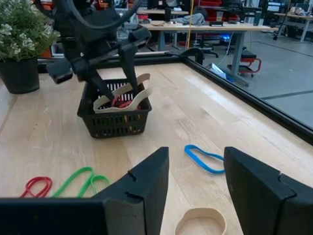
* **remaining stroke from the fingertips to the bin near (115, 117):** 21 centimeters
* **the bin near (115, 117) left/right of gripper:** Left
